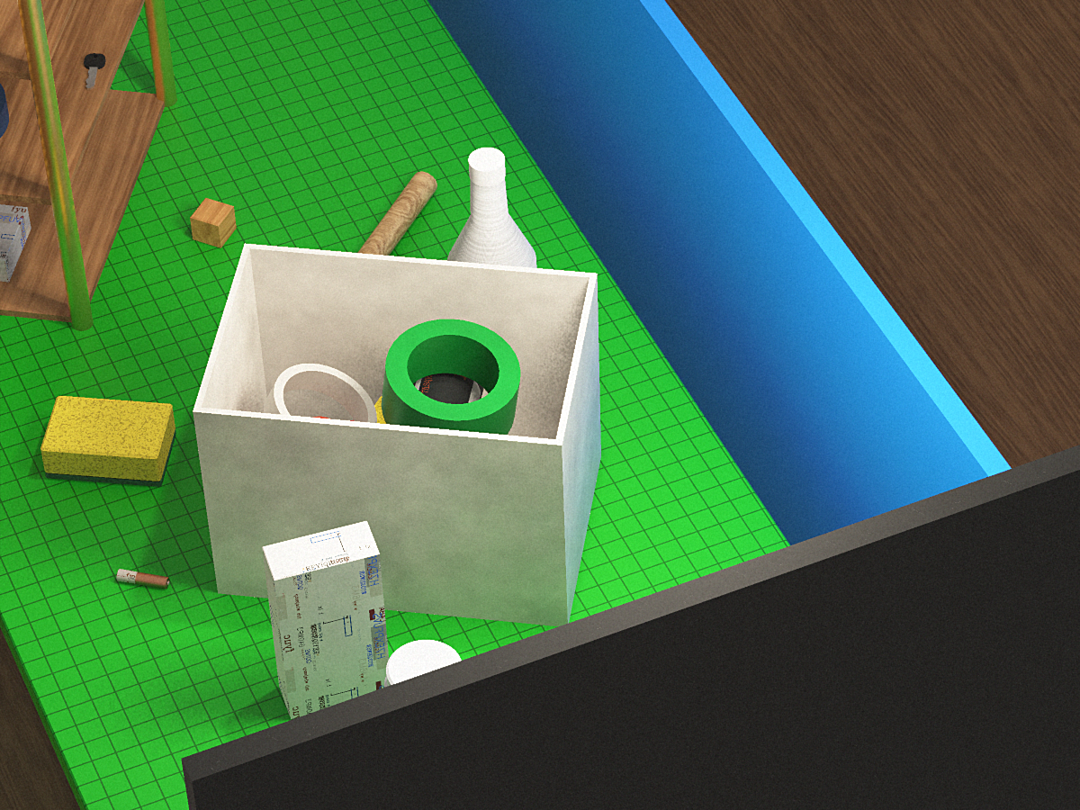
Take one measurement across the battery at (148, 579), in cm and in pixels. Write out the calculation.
Actual span ≈ 4.5 cm
Edges: (117, 574), (168, 583)
Apparent span = sqrt((168 - 117)^2 + (583 - 574)^2) = 52 px
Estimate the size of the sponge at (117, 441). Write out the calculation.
Actual span ≈ 11.1 cm
Edges: (44, 436), (171, 445)
Apparent span = sqrt((171 - 44)^2 + (445 - 436)^2) = 127 px
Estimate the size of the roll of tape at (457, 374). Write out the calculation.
Actual span ≈ 11.0 cm
Edges: (385, 368), (519, 380)
Apparent span = sqrt((519 - 385)^2 + (380 - 368)^2) = 135 px
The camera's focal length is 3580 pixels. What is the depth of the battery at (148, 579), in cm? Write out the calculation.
Distance from the camera = focal length * actual span / apparent span = 3580 * 4.5 / 52 = 309.8 cm
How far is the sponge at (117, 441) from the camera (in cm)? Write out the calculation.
Distance from the camera = focal length * actual span / apparent span = 3580 * 11.1 / 127 = 312.9 cm
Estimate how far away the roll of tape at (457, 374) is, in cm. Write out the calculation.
Distance from the camera = focal length * actual span / apparent span = 3580 * 11.0 / 135 = 291.7 cm
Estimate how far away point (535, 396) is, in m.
3.085
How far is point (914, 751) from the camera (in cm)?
251.2
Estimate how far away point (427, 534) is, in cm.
293.9
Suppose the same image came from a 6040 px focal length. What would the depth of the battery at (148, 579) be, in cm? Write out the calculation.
Distance from the camera = focal length * actual span / apparent span = 6040 * 4.5 / 52 = 522.7 cm
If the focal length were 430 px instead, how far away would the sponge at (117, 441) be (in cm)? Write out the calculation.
Distance from the camera = focal length * actual span / apparent span = 430 * 11.1 / 127 = 37.6 cm
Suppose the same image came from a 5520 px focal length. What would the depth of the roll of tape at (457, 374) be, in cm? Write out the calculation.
Distance from the camera = focal length * actual span / apparent span = 5520 * 11.0 / 135 = 449.8 cm
